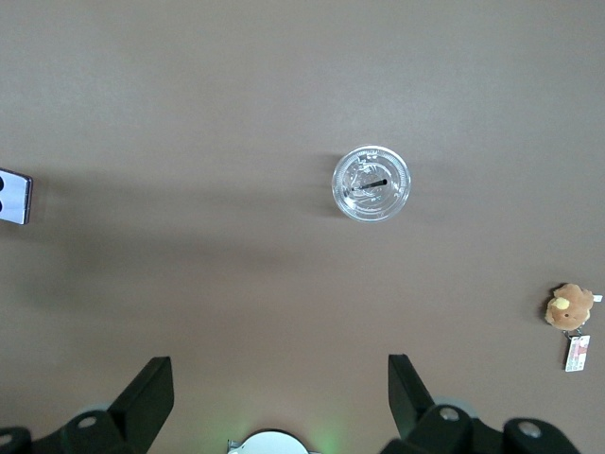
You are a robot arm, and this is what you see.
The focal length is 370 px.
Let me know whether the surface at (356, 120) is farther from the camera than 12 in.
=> Yes
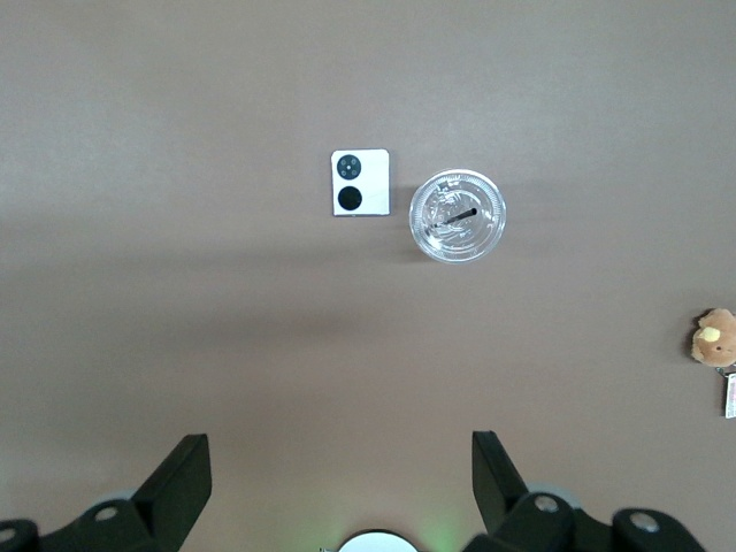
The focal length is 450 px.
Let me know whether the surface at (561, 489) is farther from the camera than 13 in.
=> Yes
